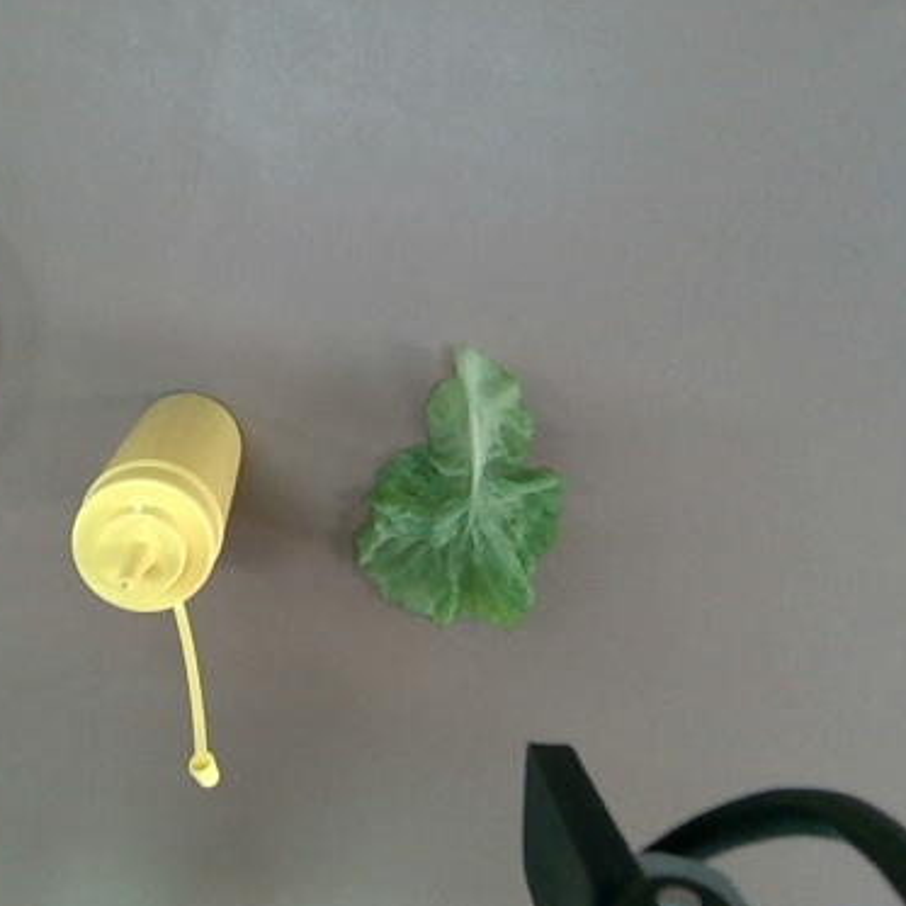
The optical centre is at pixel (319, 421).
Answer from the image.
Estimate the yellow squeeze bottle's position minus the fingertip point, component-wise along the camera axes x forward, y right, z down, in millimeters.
227, -60, -15
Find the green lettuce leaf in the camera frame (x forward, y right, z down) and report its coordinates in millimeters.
551, 84, 61
